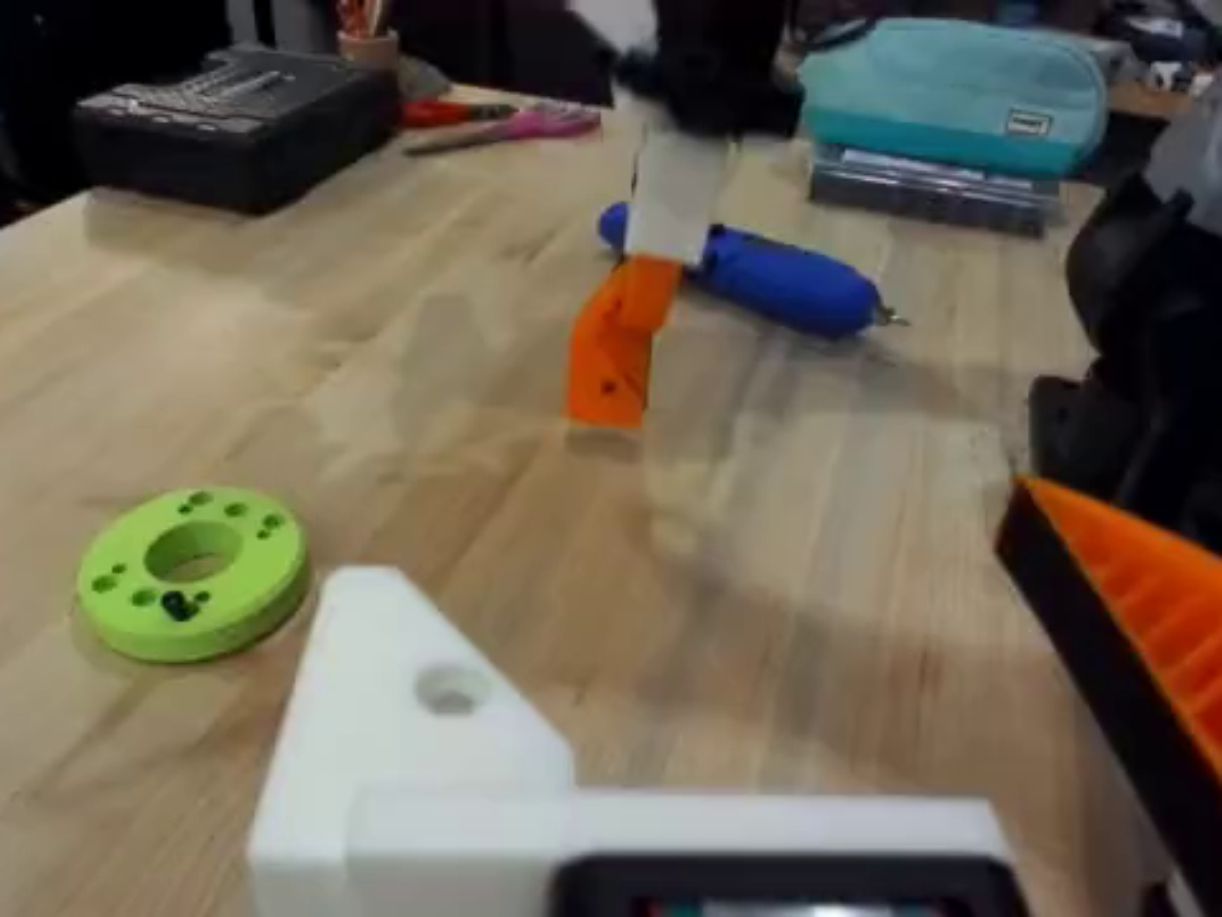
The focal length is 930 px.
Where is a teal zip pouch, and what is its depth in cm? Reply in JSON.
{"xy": [950, 90], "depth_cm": 72.9}
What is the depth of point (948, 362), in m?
0.57
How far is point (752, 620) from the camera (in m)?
0.40
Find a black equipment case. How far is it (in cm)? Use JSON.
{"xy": [238, 115], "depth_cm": 69.1}
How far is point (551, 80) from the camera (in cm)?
164.3
